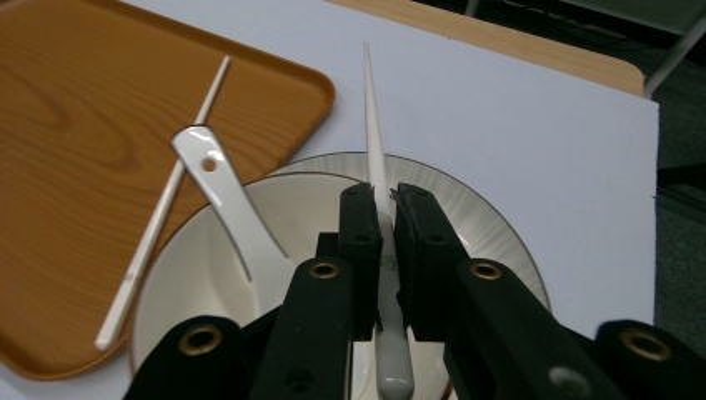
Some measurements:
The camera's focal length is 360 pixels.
camera range to the bowl located at (492, 242): 20.0 cm
camera-to-surface at (100, 149) distance: 25.8 cm
the surface at (35, 297) or the surface at (568, 87) in front: The surface at (35, 297)
the surface at (34, 379) camera range: 16.3 cm
the surface at (676, 55) observed depth: 123.2 cm
the surface at (177, 104) camera distance: 28.8 cm
camera-to-surface at (202, 199) distance: 23.5 cm
